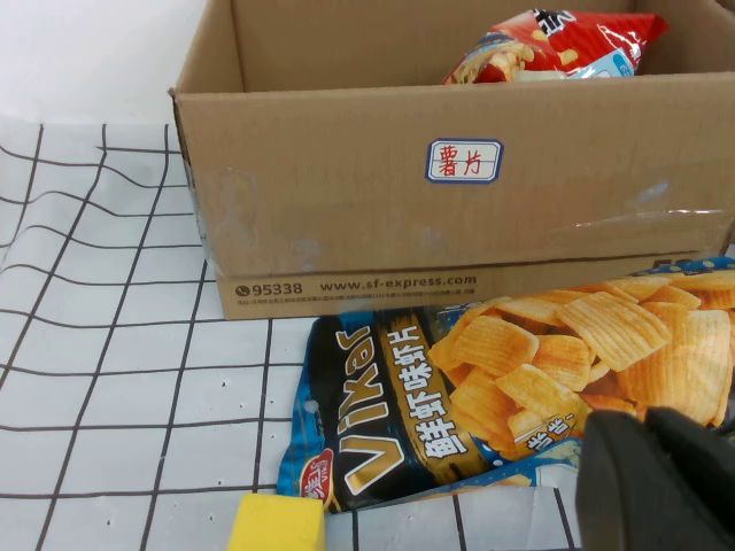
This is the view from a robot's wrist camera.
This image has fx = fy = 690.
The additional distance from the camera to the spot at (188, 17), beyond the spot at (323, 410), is 18 centimetres.
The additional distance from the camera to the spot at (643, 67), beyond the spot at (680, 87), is 16 centimetres.
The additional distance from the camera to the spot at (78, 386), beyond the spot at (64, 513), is 6 centimetres.
